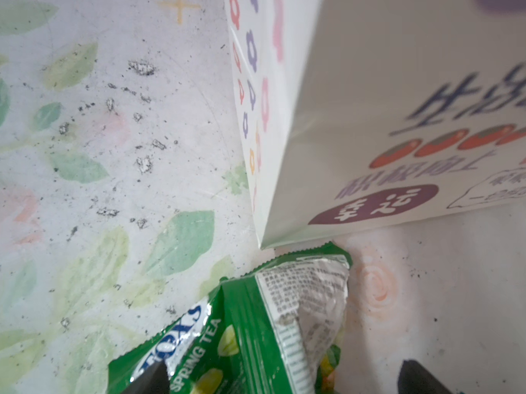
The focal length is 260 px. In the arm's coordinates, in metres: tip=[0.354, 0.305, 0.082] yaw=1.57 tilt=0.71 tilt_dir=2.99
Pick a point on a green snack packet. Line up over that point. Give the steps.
Green snack packet: pixel (262, 343)
Spot straight below the gripper: (281, 377)
Gap right in the image: about -0.008 m
Gap up in the image: about 0.011 m
Image right, in the arm's axes = (cos(yaw), sin(yaw)) = (cos(1.57), sin(1.57)) = (0.001, 1.000)
Image up, in the arm's axes = (-sin(yaw), cos(yaw)) = (-1.000, 0.001)
Move = gap right * image right + gap up * image up = -0.008 * (0.001, 1.000) + 0.011 * (-1.000, 0.001) = (-0.011, -0.008) m
Target = tip + move = (0.354, 0.305) + (-0.011, -0.008) = (0.343, 0.297) m
Length of the move = sqrt((-0.011)^2 + (-0.008)^2) = 0.014 m
Already lined up (within 0.02 m)? 0.014 < 0.02, so yes
